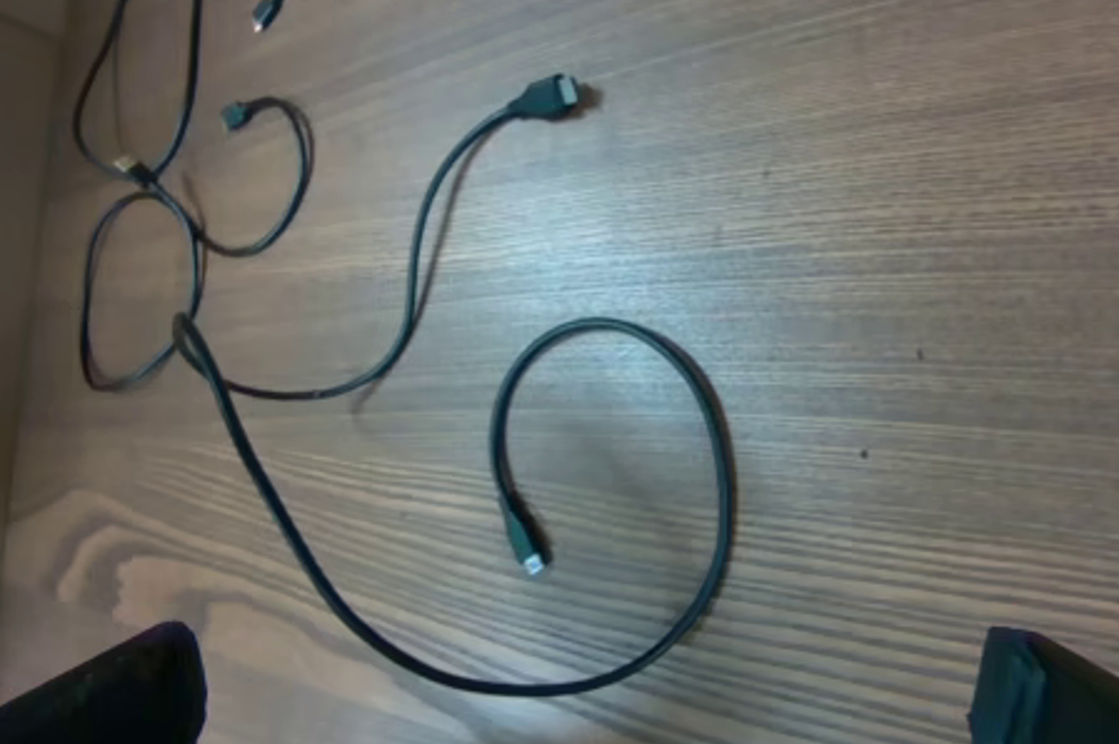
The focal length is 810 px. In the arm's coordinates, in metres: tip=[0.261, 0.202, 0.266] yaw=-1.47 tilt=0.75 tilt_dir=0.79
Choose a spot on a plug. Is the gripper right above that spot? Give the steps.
Plug: pixel (548, 101)
Going straight down, the gripper lands at: (953, 532)
Error right in the image ≈ -0.201 m
Error up in the image ≈ 0.229 m
Image right, in the arm's axes = (cos(yaw), sin(yaw)) = (cos(-1.47), sin(-1.47)) = (0.101, -0.995)
Image up, in the arm's axes = (-sin(yaw), cos(yaw)) = (0.995, 0.101)
Move = error right · image right + error up · image up = -0.201 · (0.101, -0.995) + 0.229 · (0.995, 0.101) = (0.208, 0.223) m
Target = tip + move = (0.261, 0.202) + (0.208, 0.223) = (0.469, 0.425) m
Distance to move = √(0.208² + 0.223²) = 0.305 m
Lined up (within 0.02 m)? 0.305 ≥ 0.02, so no
